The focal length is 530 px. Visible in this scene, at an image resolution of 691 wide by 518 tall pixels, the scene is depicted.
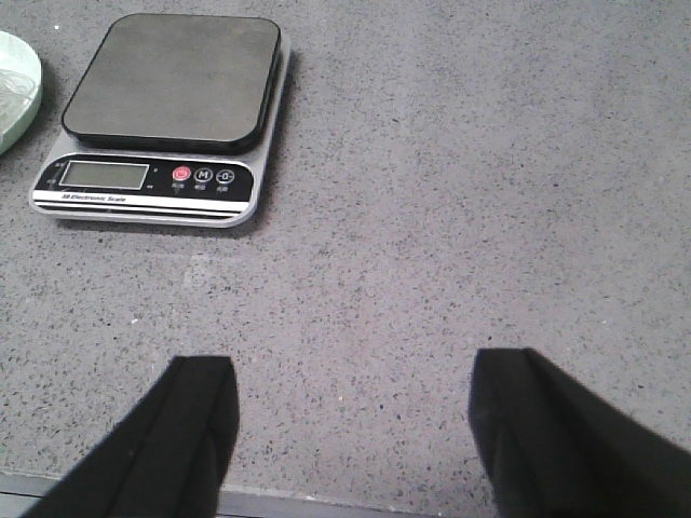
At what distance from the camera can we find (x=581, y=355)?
301 mm

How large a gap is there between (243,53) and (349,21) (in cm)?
13.4

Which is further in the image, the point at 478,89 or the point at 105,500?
the point at 478,89

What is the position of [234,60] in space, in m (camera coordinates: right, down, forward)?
(-0.080, -0.139, 0.399)

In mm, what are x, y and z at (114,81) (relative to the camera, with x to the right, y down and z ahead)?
(-164, -119, 386)

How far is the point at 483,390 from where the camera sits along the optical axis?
0.101 meters

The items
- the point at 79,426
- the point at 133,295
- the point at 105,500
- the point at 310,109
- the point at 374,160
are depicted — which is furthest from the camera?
the point at 310,109

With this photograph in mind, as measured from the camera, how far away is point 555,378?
0.303 ft

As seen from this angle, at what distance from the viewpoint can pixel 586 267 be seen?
1.099ft

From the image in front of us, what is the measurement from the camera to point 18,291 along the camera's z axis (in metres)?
0.328

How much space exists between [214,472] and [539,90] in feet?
1.383

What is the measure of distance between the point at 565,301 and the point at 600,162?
0.126 metres

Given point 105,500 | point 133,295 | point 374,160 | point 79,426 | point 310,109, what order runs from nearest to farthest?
point 105,500 → point 79,426 → point 133,295 → point 374,160 → point 310,109

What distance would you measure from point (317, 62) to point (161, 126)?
160 mm

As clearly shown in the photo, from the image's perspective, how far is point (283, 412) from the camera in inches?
11.15

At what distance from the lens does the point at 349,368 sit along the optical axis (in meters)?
0.297

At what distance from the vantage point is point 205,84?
38.4 centimetres

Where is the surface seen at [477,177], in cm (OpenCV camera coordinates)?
(9.7, -4.9, 37.9)

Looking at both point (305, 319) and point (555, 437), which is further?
point (305, 319)

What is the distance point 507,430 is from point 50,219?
35.6 cm

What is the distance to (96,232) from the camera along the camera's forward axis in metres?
0.353

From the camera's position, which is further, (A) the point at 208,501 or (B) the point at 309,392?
(B) the point at 309,392

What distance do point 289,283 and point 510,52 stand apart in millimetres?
294
